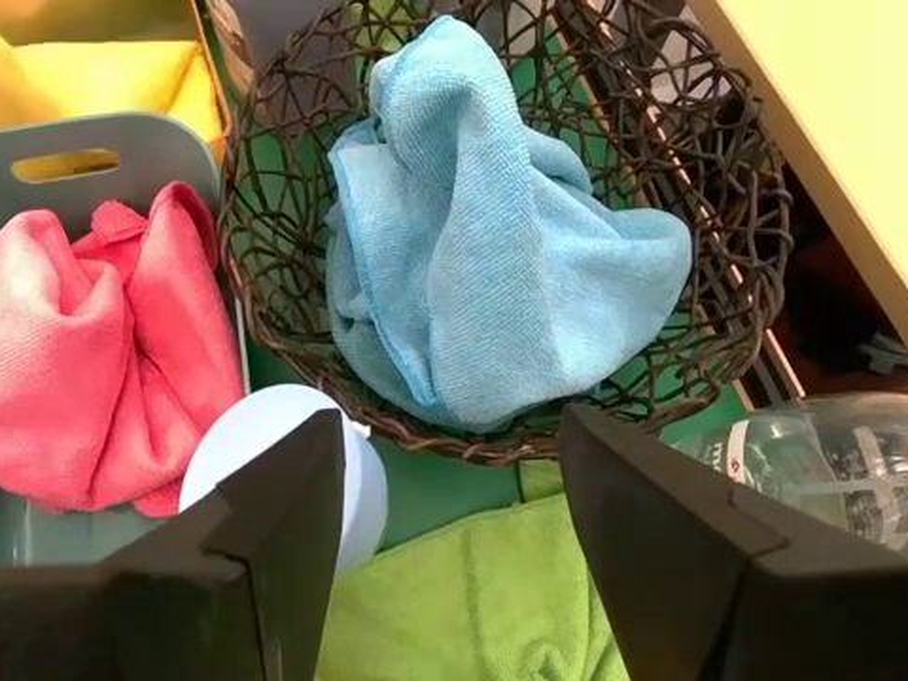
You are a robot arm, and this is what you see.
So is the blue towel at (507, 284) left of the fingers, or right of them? The blue towel at (507, 284) lies to the gripper's right.
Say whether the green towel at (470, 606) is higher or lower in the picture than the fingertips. In the picture, the green towel at (470, 606) appears lower than the fingertips.
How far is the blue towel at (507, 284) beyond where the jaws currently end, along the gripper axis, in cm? The blue towel at (507, 284) lies ahead of the gripper tips, along the gripper axis, by 14.7 cm.
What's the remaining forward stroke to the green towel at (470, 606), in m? The approach-axis offset between the TCP and the green towel at (470, 606) is 0.189 m.
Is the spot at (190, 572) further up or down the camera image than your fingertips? In the camera image, the spot at (190, 572) appears further down.
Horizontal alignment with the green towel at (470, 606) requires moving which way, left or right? The green towel at (470, 606) lies to the gripper's right.
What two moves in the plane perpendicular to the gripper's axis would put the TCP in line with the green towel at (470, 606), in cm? To center the green towel at (470, 606) on the tool axis, the gripper moves 3.7 cm right and 21.6 cm down.
